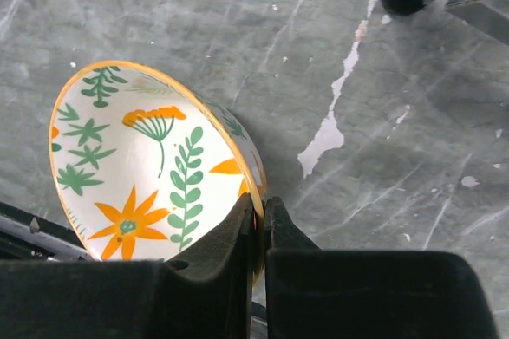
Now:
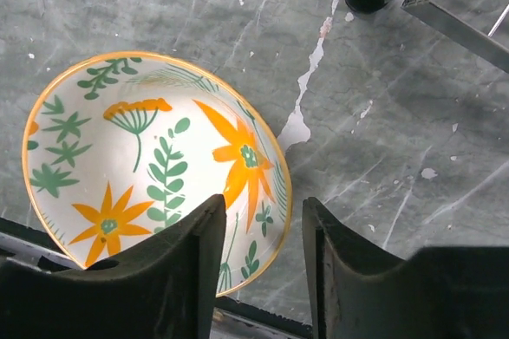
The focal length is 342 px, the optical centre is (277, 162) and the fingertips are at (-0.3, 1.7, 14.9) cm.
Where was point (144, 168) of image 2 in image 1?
[167, 175]
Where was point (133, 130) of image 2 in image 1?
[156, 137]
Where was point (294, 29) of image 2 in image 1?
[328, 34]
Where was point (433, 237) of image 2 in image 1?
[473, 248]
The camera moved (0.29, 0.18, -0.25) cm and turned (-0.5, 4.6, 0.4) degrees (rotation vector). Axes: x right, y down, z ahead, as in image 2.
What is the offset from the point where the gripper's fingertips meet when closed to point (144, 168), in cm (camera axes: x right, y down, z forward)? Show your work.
Same point in image 1: (167, 175)
Lens distortion: small
With the camera's turn undone = (167, 175) rotated by (0.5, -4.6, -0.4) degrees = (136, 173)
Disparity in x = 136 - 144 = -8 px, too small to triangulate
Depth: about 19.4 cm
Right of the camera = (x - centre x) * depth / focal length = (144 - 277) * 19.4 / 342 = -7.5 cm
Down from the camera = (y - centre y) * depth / focal length = (168 - 162) * 19.4 / 342 = 0.3 cm
Offset = (right, down, depth) - fingertips = (-7.5, 0.3, 19.4) - (-0.3, 1.7, 14.9) = (-7.2, -1.4, 4.5) cm
Would the fingertips close on that exact spot? no
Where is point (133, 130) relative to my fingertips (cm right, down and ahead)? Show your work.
Same point in image 1: (156, 137)
Lens distortion: small
With the camera's turn undone = (156, 137) rotated by (0.5, -4.6, -0.4) degrees = (124, 134)
Disparity in x = 124 - 133 = -9 px, too small to triangulate
Depth: about 18.3 cm
Right of the camera = (x - centre x) * depth / focal length = (133 - 277) * 18.3 / 342 = -7.7 cm
Down from the camera = (y - centre y) * depth / focal length = (130 - 162) * 18.3 / 342 = -1.7 cm
Offset = (right, down, depth) - fingertips = (-7.7, -1.7, 18.3) - (-0.3, 1.7, 14.9) = (-7.4, -3.4, 3.4) cm
Would the fingertips close on that exact spot? no
